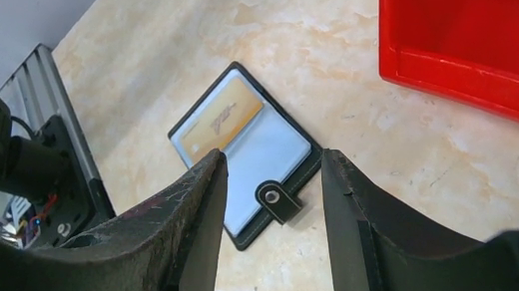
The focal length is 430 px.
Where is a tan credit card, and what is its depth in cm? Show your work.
Location: (233, 109)
Opposite edges: (188, 156), (250, 89)
Apparent span = √((250 - 188)² + (156 - 89)²) = 91 px
Actual span ≈ 8.6 cm
Depth = focal length · actual span / apparent span = 430 · 8.6 / 91 = 40.6 cm
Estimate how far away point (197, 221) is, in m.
0.093
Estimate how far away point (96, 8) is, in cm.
67.5
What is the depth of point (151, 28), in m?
0.562
